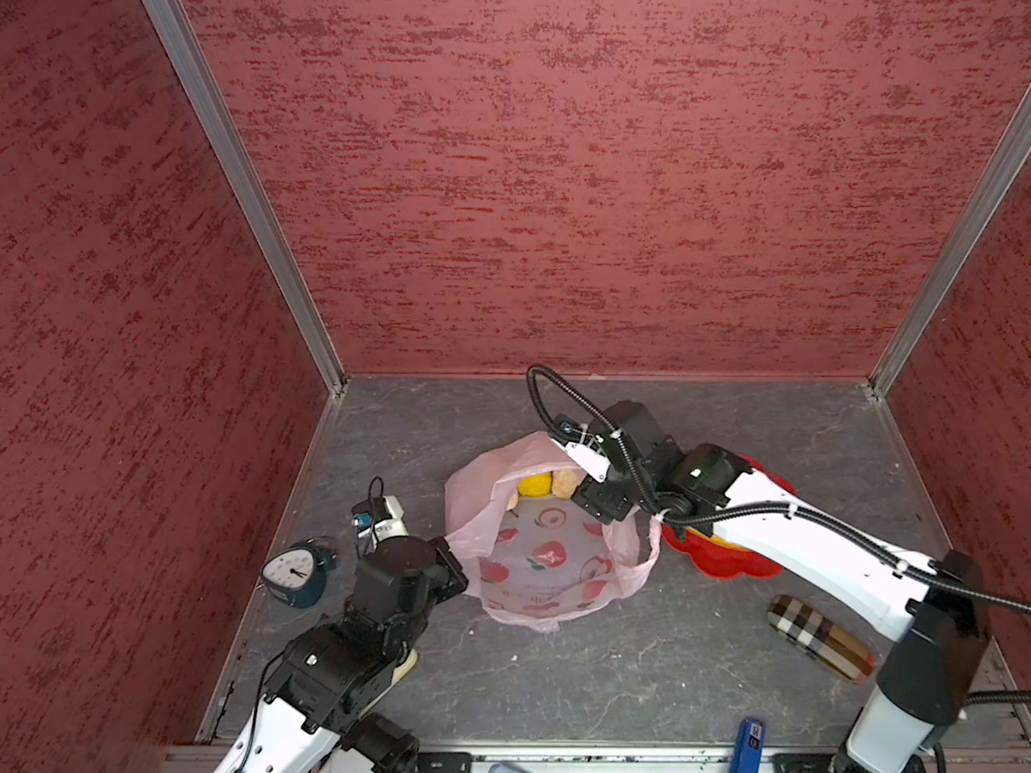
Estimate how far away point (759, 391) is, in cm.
122.7
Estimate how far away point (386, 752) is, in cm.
65.1
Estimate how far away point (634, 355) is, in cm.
122.5
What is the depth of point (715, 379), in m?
1.260
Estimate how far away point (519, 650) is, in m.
0.867
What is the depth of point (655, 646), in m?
0.876
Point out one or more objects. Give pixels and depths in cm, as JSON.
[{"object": "green alarm clock", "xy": [296, 573], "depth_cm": 90.3}, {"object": "plaid glasses case", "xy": [824, 640], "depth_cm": 84.5}, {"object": "blue black handheld device", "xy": [752, 732], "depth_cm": 76.7}]
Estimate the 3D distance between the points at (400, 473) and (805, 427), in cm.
81.1
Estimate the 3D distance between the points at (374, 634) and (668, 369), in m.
0.885
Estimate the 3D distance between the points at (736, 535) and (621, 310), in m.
0.677
